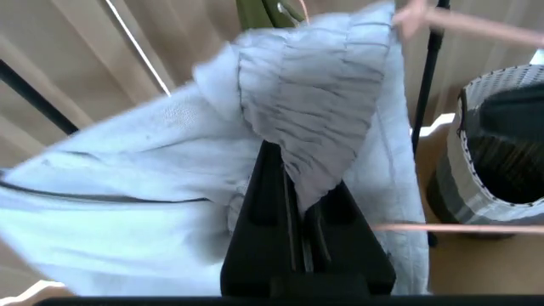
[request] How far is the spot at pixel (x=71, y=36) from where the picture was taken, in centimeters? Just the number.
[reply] 55.2
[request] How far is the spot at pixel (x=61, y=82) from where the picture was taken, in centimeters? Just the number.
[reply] 61.4
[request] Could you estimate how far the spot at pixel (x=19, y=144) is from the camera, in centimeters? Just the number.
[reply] 72.1
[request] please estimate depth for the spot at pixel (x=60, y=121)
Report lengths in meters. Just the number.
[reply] 0.425
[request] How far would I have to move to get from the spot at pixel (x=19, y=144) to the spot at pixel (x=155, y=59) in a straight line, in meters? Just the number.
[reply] 0.443
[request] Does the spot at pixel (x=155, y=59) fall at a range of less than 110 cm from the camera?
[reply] Yes
